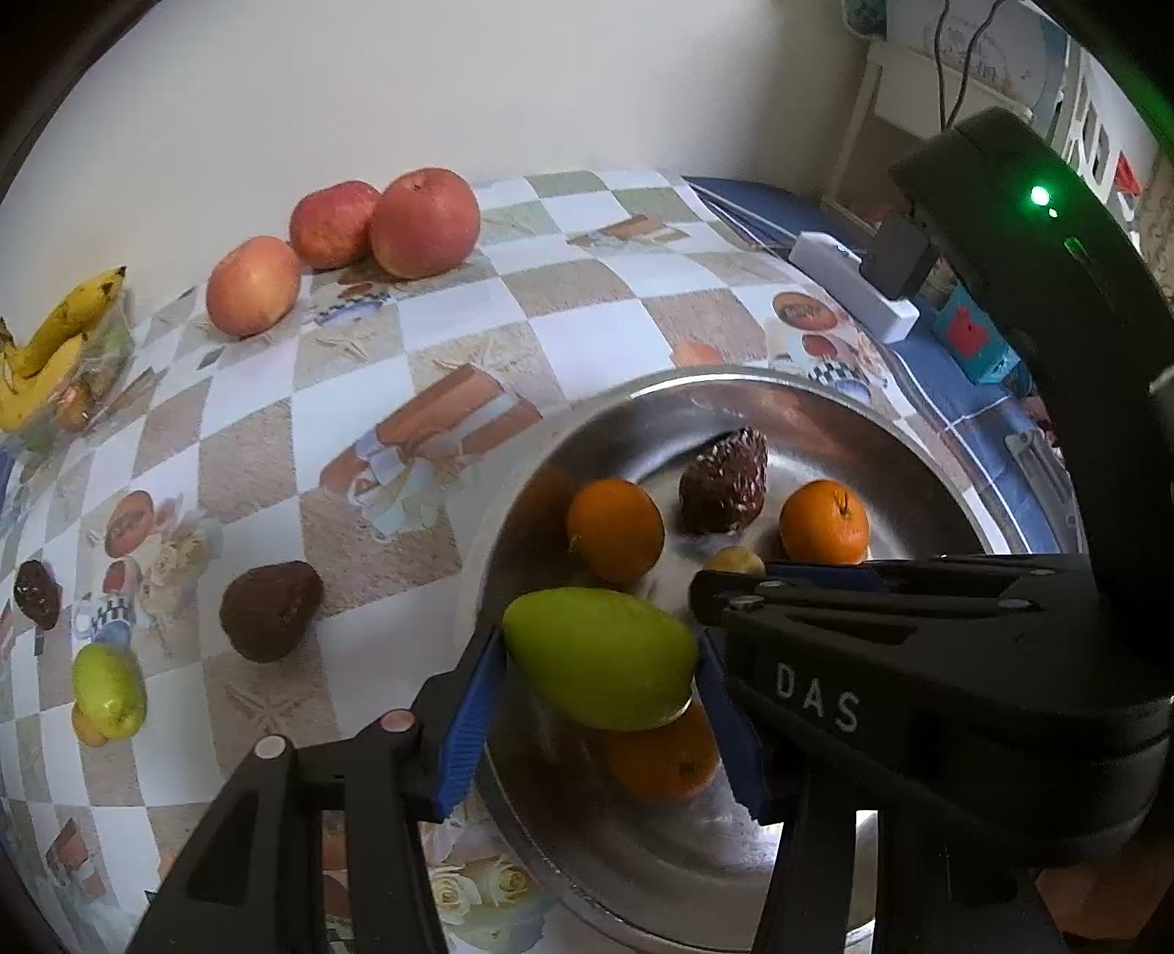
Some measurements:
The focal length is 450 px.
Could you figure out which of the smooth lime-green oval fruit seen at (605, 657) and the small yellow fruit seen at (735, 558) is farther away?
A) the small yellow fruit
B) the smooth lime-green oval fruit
A
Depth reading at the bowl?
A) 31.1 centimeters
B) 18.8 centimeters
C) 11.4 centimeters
C
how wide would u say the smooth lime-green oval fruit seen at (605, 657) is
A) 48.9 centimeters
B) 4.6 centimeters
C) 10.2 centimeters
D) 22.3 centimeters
B
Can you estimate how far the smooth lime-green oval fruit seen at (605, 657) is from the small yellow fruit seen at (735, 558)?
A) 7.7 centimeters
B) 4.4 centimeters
A
